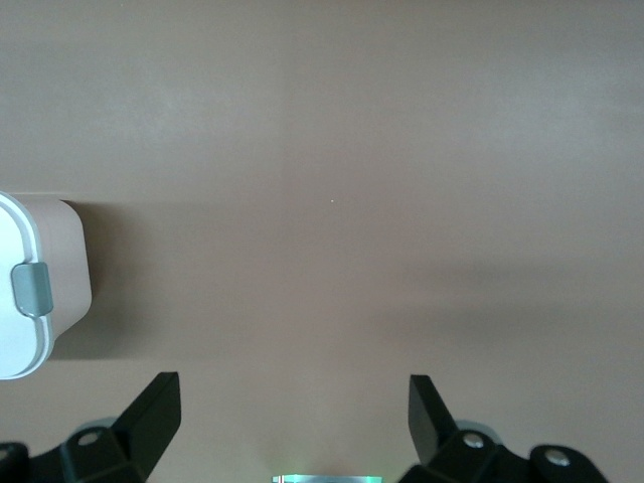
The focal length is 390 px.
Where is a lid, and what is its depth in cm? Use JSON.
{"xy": [25, 289], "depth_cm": 43.7}
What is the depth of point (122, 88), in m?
0.560
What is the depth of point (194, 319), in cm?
62.6
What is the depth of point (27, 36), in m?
0.547
